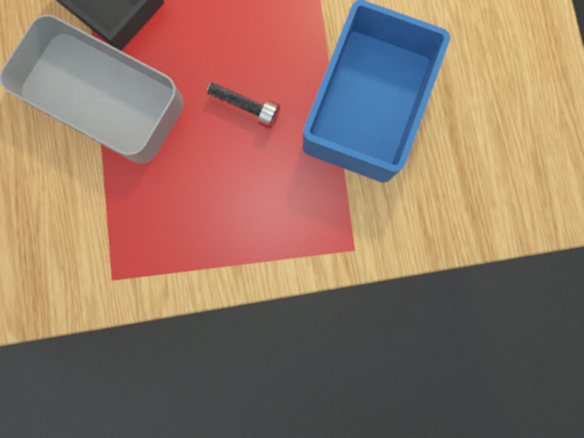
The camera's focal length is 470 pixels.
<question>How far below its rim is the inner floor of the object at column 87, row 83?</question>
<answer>About 4.0 centimeters</answer>
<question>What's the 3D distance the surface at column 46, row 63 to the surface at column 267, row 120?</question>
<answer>About 28.0 centimeters</answer>
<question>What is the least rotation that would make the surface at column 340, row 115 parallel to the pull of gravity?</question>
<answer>About 90 degrees</answer>
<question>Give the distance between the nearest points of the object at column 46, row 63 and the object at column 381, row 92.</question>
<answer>About 14.9 centimeters</answer>
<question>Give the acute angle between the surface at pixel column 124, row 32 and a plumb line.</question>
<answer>About 1 degree</answer>
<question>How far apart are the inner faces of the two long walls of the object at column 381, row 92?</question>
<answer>About 9.9 centimeters</answer>
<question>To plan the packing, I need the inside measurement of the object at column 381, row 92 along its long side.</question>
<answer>About 15.4 centimeters</answer>
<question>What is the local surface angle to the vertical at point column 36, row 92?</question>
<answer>About 90 degrees</answer>
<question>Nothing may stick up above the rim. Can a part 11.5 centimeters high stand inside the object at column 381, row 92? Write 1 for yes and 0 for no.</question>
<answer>0</answer>
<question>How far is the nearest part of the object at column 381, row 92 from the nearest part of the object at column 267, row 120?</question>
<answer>About 3.8 centimeters</answer>
